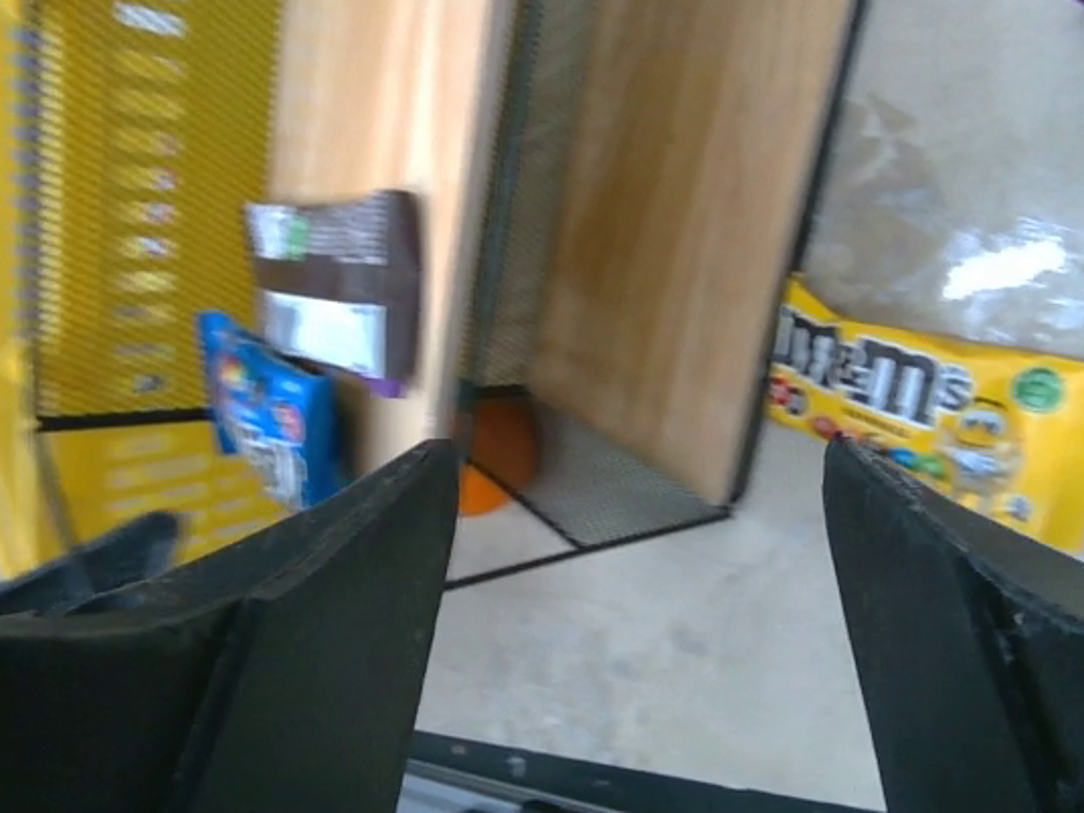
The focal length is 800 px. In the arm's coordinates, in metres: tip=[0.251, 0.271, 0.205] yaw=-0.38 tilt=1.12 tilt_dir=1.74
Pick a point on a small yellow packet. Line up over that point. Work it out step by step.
Small yellow packet: pixel (1014, 431)
Spot straight below the gripper: (1025, 413)
Error right in the picture ≈ -0.005 m
Error up in the picture ≈ -0.006 m
Picture right, in the arm's axes = (cos(yaw), sin(yaw)) = (cos(-0.38), sin(-0.38)) = (0.929, -0.371)
Picture up, in the arm's axes = (-sin(yaw), cos(yaw)) = (0.371, 0.929)
Move = error right × picture right + error up × picture up = -0.005 × (0.929, -0.371) + (-0.006) × (0.371, 0.929) = (-0.007, -0.004) m
Goal = tip + move = (0.251, 0.271) + (-0.007, -0.004) = (0.244, 0.267) m
Distance to move = √((-0.007)² + (-0.004)²) = 0.008 m
Lined up before moving (within 0.02 m)? 0.008 < 0.02, so yes
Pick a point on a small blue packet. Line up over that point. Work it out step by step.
Small blue packet: pixel (272, 409)
Spot straight below the gripper: (1025, 413)
Error right in the picture ≈ -0.172 m
Error up in the picture ≈ 0.002 m
Picture right, in the arm's axes = (cos(yaw), sin(yaw)) = (cos(-0.38), sin(-0.38)) = (0.929, -0.371)
Picture up, in the arm's axes = (-sin(yaw), cos(yaw)) = (0.371, 0.929)
Move = error right × picture right + error up × picture up = -0.172 × (0.929, -0.371) + 0.002 × (0.371, 0.929) = (-0.159, 0.066) m
Goal = tip + move = (0.251, 0.271) + (-0.159, 0.066) = (0.092, 0.337) m
Distance to move = √((-0.159)² + 0.066²) = 0.172 m
Lined up before moving (within 0.02 m)? 0.172 ≥ 0.02, so no
